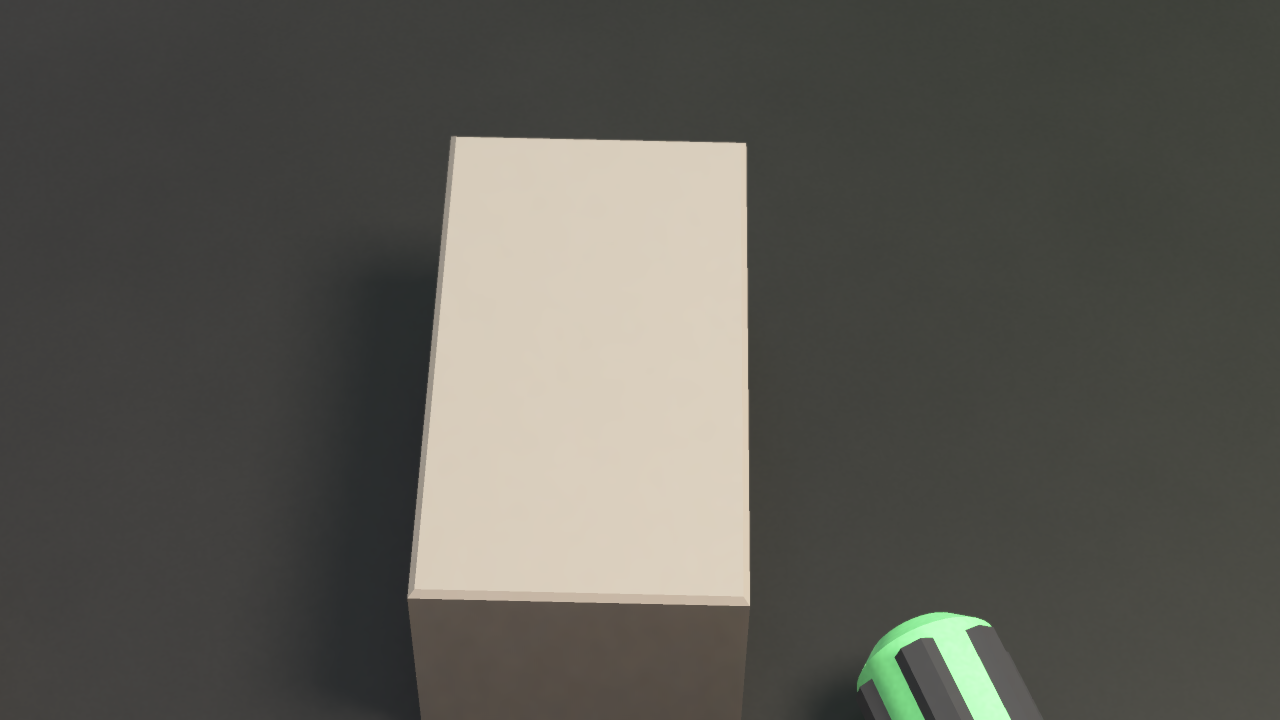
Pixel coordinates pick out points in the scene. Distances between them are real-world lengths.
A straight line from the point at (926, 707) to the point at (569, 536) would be 4.7 cm long.
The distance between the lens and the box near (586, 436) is 30.5 cm.
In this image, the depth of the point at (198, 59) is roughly 38.8 cm.
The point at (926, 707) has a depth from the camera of 29.5 cm.
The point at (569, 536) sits 29.6 cm from the camera.
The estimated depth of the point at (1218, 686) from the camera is 31.9 cm.
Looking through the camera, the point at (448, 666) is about 30.3 cm away.
